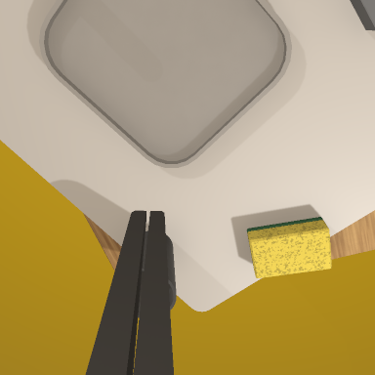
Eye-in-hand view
Give an estimate of the distance between the spot at pixel [328, 368] and the sponge at pixel [290, 247]. Answer in metres. Round it.

~1.5 m.

How far away does the sponge at pixel [290, 247] sit from the point where this was shot in metres? Round it.

~0.4 m.

which one is more distant the tray at pixel [167, 67] or the spot at pixel [31, 302]

The spot at pixel [31, 302].

How much extra depth does the spot at pixel [372, 254] have over the spot at pixel [268, 14] in metres? Round it.

~1.0 m.

